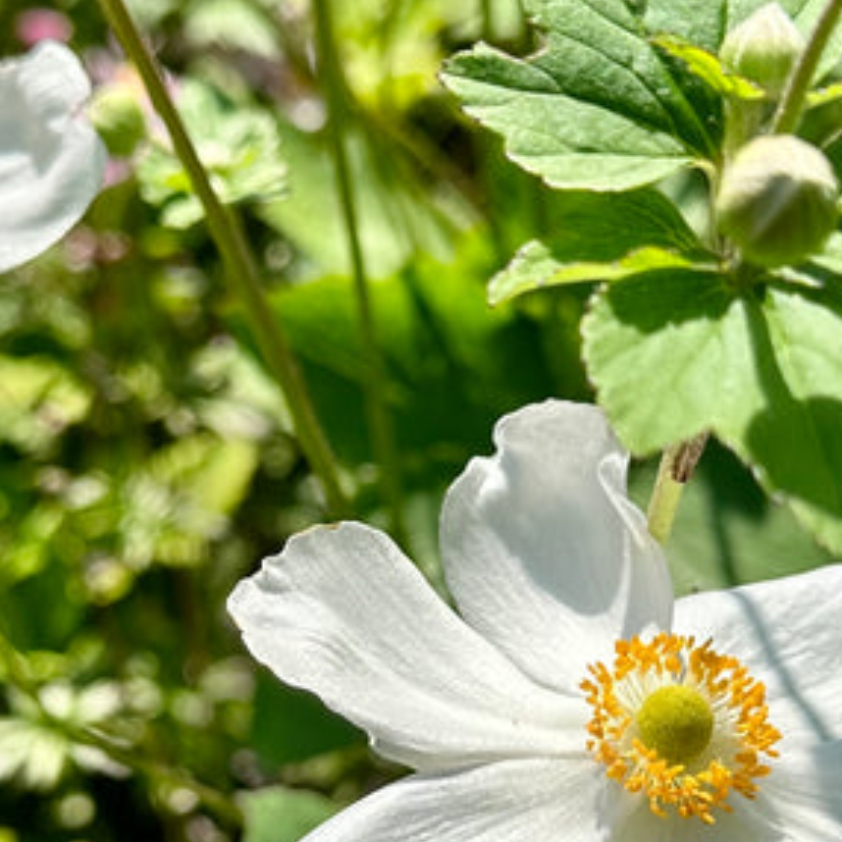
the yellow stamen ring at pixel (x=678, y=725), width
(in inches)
0.6 in
